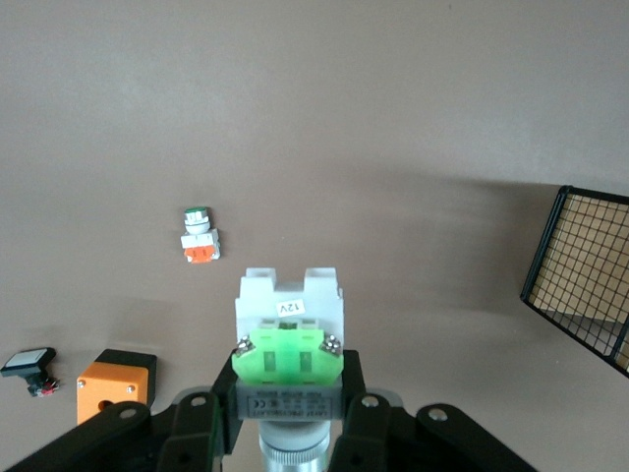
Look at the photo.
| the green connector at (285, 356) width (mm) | 21 |
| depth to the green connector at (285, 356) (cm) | 13 |
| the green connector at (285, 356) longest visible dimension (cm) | 4 |
